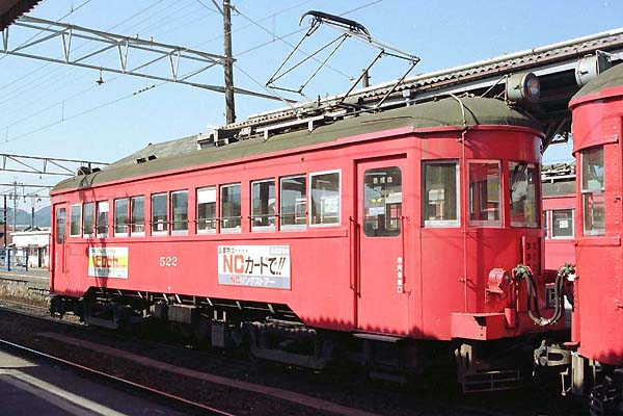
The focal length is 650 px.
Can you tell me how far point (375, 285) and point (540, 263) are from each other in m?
2.05

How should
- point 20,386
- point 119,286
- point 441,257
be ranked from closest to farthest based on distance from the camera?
point 441,257
point 20,386
point 119,286

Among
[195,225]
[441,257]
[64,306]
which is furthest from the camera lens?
[64,306]

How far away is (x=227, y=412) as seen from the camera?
7.70 metres

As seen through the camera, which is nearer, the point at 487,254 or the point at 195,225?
the point at 487,254

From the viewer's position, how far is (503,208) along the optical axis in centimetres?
763

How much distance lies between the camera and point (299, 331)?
891 centimetres

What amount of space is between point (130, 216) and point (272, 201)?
4.42m

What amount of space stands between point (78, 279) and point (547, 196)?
1114cm

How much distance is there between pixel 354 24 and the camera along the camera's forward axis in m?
9.72

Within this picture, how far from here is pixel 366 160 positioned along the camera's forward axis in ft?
26.4

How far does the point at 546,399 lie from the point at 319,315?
2.94 meters

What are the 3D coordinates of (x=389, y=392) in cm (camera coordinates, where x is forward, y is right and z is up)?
(820, 99, -233)

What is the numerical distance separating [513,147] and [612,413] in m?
3.18

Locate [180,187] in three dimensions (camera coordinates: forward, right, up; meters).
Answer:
(11.12, -2.26, 0.35)

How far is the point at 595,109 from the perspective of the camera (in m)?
6.16

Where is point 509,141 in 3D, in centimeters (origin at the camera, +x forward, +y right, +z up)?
(770, 235, 78)

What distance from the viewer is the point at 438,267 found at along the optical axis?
7418 millimetres

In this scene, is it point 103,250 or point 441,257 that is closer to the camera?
point 441,257

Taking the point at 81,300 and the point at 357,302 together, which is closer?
the point at 357,302

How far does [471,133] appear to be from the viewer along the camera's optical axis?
7555 mm

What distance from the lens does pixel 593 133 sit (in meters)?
6.16

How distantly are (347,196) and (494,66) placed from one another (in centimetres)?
528
